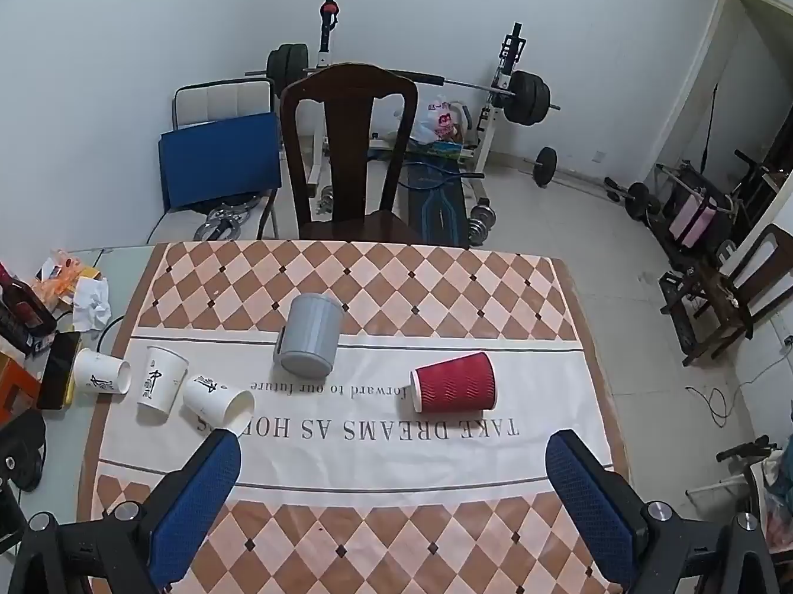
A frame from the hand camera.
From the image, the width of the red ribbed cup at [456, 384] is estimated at 72 millimeters.
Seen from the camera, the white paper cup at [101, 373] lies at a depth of 425 millimeters.
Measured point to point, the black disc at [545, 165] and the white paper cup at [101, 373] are 2650 millimeters apart.
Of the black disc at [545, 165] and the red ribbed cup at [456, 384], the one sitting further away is the black disc.
